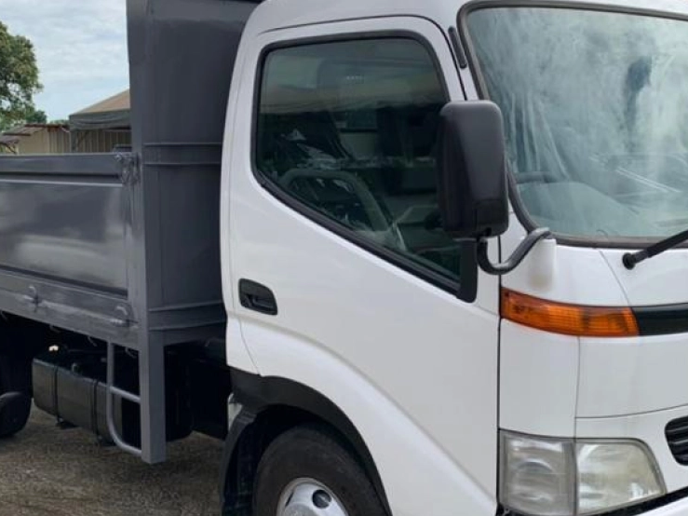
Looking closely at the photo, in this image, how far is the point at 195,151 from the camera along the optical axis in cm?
381

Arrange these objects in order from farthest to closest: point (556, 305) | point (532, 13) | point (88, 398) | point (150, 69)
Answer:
1. point (88, 398)
2. point (150, 69)
3. point (532, 13)
4. point (556, 305)

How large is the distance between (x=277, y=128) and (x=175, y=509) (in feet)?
7.88

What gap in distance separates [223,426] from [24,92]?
54.6m

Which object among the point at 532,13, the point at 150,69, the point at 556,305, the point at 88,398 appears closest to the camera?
the point at 556,305

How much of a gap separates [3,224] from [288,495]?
2244 mm

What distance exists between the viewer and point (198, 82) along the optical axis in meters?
3.83

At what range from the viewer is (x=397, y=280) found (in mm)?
2937

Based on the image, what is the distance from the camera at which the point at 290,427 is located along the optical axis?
351 cm

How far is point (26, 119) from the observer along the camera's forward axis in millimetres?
54405

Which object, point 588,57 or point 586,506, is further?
point 588,57

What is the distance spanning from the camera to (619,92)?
10.2 feet

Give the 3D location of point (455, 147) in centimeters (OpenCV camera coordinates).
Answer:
(28, -27, 242)

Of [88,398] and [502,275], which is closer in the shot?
[502,275]

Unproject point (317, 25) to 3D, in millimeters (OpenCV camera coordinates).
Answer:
(-91, -797, 3332)

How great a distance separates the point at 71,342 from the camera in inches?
204

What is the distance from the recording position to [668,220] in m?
2.90

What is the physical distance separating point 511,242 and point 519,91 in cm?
51

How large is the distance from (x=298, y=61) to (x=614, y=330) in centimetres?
152

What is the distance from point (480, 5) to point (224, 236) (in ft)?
4.19

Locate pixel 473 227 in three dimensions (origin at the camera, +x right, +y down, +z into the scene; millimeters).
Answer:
(322, -75, 2430)

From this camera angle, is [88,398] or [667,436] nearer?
[667,436]

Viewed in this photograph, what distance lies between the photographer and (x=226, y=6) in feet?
13.0
